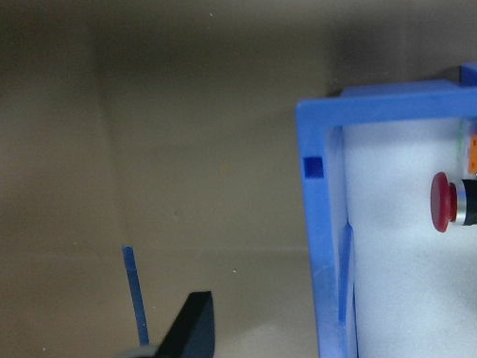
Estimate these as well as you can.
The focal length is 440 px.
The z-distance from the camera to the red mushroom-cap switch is 248mm.
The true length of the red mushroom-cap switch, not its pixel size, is 34mm.
